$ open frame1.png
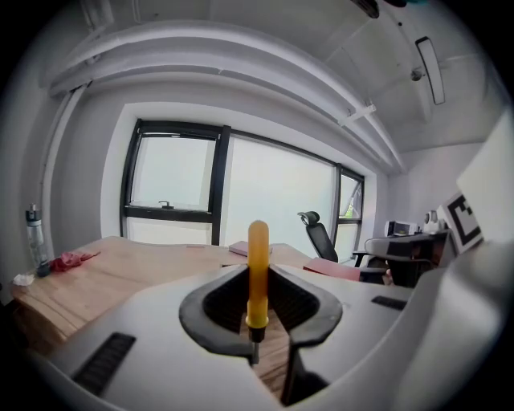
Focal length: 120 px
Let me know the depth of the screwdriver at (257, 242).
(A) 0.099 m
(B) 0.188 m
A
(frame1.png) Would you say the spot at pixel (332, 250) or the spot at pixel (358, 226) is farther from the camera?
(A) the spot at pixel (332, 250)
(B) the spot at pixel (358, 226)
B
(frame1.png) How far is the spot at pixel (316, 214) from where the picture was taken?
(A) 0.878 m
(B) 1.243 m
B
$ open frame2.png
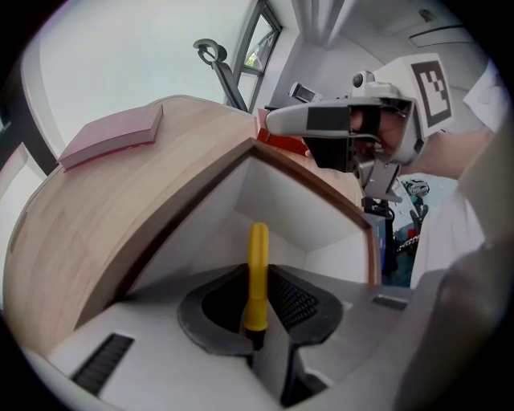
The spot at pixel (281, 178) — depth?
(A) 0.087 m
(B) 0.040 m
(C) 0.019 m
A
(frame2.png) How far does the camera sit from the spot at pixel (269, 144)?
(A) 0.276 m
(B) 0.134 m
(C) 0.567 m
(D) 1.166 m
A
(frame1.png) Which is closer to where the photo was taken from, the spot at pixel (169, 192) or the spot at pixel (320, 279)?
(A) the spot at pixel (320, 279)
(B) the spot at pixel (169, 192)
A
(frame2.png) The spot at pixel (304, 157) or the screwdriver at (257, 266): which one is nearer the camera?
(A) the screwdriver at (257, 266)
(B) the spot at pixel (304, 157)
A
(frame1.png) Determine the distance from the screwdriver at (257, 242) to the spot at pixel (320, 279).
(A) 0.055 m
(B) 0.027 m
A
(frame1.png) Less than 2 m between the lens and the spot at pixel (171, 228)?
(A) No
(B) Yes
B
